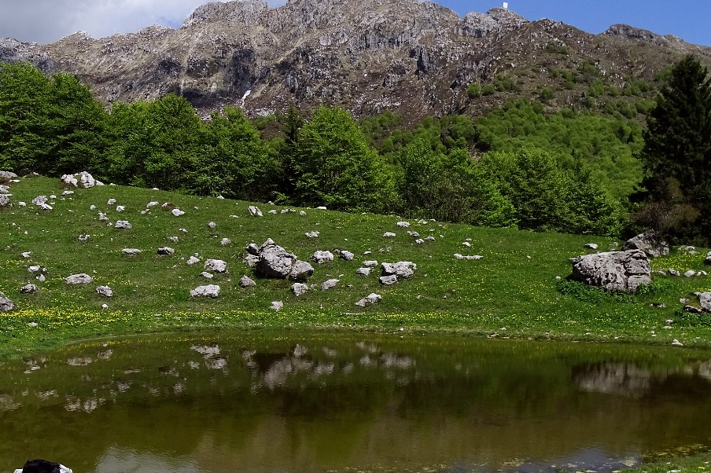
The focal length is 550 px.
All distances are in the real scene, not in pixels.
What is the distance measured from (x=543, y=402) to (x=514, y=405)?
1.28m

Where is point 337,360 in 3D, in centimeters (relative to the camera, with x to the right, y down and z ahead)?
(-104, 700, 3078)

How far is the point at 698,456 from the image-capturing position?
17870 mm

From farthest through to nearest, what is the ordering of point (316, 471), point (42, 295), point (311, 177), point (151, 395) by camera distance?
point (311, 177), point (42, 295), point (151, 395), point (316, 471)

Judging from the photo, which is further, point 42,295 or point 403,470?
point 42,295

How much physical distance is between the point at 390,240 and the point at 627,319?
21.6 meters

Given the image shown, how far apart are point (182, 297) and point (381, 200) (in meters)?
40.2

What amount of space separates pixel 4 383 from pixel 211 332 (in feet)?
45.3

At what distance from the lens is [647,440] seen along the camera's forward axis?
19453 millimetres

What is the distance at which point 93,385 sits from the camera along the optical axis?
2521cm

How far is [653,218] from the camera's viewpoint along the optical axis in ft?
167

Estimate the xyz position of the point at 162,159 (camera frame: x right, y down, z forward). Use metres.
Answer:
(-26.85, -10.66, 75.93)

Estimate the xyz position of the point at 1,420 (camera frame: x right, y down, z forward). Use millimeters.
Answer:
(-13759, 7174, 20458)

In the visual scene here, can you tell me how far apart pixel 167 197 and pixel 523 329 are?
137 ft

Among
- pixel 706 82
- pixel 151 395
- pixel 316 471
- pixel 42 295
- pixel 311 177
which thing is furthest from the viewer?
pixel 311 177

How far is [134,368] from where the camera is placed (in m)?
28.3

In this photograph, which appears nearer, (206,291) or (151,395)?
(151,395)

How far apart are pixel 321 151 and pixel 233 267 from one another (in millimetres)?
32508

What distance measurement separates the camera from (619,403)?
23.5 metres

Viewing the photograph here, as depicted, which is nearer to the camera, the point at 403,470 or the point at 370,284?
the point at 403,470

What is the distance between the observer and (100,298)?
41091 millimetres

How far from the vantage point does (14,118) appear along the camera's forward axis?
7144cm

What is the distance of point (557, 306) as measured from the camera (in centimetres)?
4165
